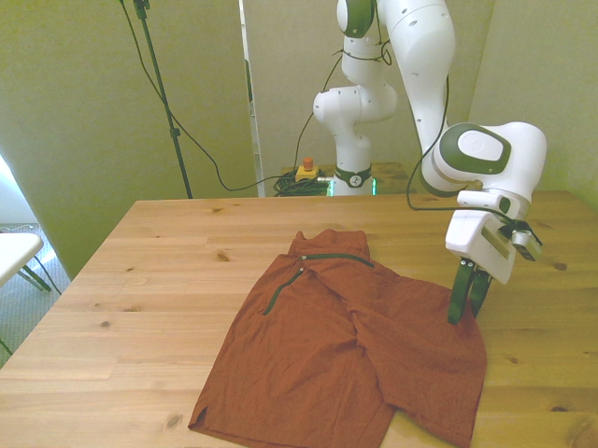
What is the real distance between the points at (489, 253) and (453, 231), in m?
0.08
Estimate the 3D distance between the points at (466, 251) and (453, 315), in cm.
10.7
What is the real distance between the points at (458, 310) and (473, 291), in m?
0.07
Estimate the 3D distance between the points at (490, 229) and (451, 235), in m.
0.08
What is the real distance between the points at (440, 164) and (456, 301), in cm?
22.4
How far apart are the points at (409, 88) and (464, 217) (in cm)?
30.5
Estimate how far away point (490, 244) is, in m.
0.58
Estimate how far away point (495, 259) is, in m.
0.60
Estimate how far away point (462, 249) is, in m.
0.54
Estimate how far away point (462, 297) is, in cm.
56.9
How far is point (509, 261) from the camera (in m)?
0.64
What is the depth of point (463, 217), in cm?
54.9
